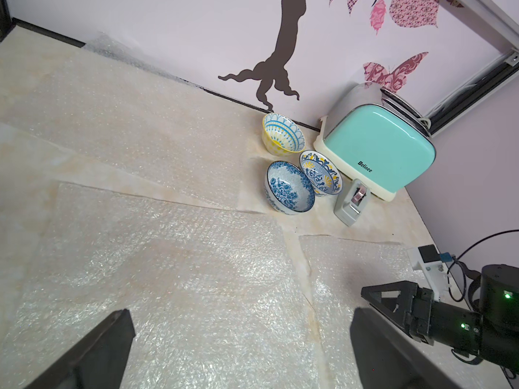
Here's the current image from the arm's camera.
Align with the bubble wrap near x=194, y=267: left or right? left
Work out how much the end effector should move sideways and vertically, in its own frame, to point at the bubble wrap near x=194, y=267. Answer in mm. left by 66 mm, then down by 183 mm
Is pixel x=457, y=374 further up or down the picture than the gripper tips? down
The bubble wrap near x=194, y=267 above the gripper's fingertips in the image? yes
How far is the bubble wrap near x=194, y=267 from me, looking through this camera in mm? 377 mm
